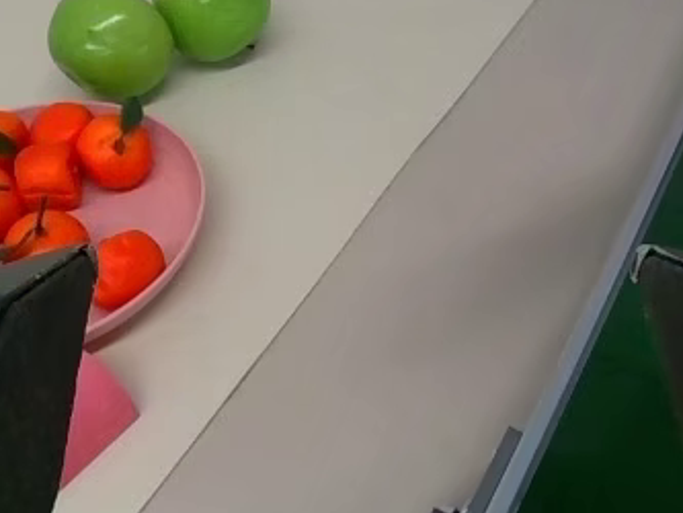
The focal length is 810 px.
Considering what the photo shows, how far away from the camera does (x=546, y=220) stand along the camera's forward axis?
42.3 cm

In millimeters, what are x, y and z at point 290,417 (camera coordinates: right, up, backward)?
(-23, -70, -353)

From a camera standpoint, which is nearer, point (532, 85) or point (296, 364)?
point (296, 364)

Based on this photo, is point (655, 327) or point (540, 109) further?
point (540, 109)

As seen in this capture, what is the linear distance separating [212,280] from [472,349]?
133 millimetres

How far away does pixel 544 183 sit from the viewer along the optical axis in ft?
1.453

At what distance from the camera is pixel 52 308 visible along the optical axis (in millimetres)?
86

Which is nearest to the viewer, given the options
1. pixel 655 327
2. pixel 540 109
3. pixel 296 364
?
pixel 655 327

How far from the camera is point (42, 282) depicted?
84 mm

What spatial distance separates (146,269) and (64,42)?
6.92 inches

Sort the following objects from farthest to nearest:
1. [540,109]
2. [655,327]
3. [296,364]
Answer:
[540,109] → [296,364] → [655,327]

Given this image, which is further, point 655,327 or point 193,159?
point 193,159

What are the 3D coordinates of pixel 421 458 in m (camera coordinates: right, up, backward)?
(0.032, -0.082, -0.336)

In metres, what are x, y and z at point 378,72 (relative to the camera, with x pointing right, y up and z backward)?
(0.023, 0.119, -0.521)

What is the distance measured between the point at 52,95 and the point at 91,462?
27.8cm

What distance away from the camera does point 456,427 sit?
34.5cm

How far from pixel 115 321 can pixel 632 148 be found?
0.295 m

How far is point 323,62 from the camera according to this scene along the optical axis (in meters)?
0.530

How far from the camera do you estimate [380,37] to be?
0.547 metres

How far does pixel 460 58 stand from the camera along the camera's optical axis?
527mm

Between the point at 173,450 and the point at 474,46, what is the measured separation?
33.5 centimetres

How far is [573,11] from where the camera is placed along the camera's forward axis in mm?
559

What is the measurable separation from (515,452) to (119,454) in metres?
0.172
